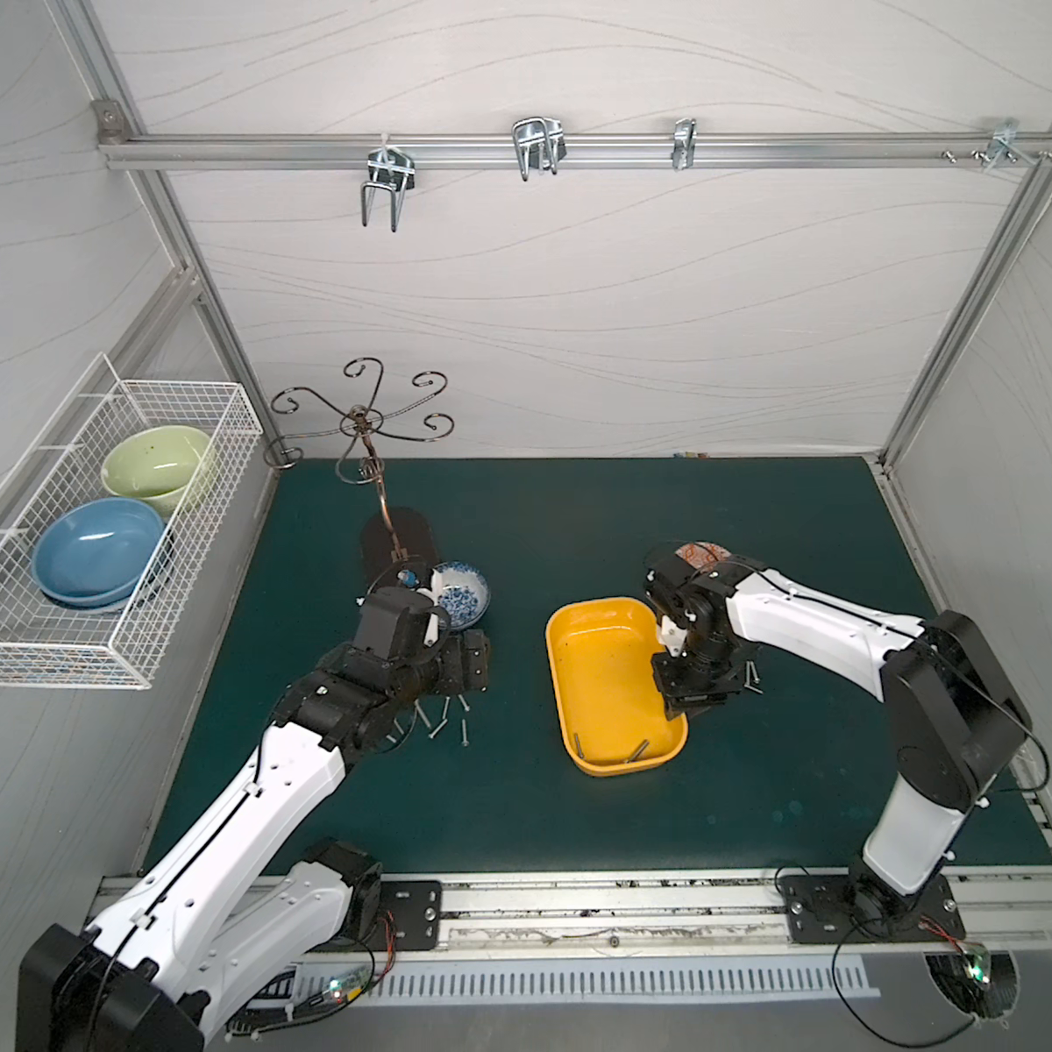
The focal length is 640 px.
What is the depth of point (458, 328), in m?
1.066
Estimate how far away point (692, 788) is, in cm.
83.9
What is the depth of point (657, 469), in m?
1.235
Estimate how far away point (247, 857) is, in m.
0.455
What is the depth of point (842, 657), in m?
0.546
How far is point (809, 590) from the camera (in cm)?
61.3
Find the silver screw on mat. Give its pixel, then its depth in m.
(444, 716), 0.906 m
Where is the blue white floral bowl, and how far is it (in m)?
(464, 593), 1.027 m
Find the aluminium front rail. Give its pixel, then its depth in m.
(574, 912), 0.767 m
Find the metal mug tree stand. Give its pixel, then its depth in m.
(365, 423), 0.840 m
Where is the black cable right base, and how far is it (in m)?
(785, 865), 0.779 m
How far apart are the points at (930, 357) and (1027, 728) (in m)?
0.790
